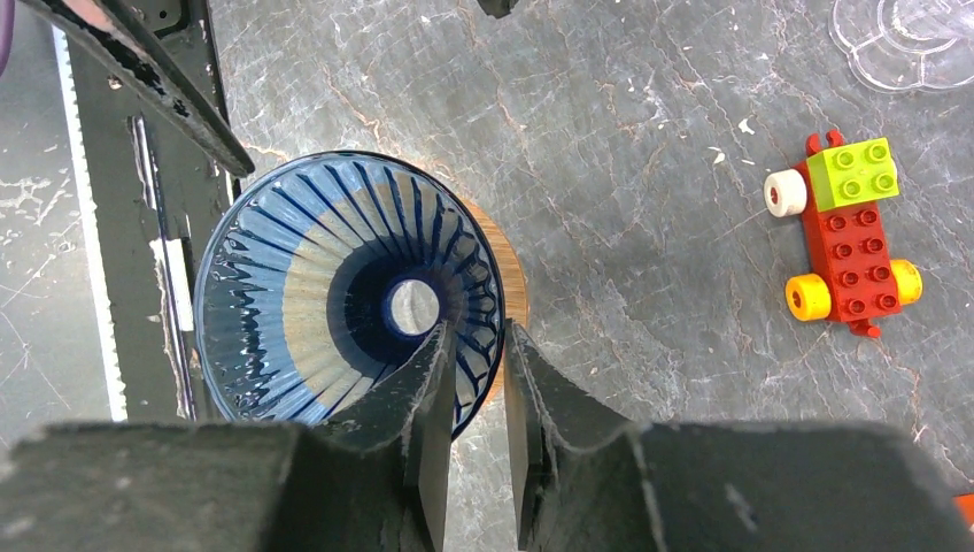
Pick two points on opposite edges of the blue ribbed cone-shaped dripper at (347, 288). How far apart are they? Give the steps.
True span ~ 9.0 cm
Opposite edges: (197, 278), (502, 300)
Span in the image = sqrt((502 - 197)**2 + (300 - 278)**2) = 306 px
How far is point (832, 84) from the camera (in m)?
0.308
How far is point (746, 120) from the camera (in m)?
0.315
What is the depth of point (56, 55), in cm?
38.9
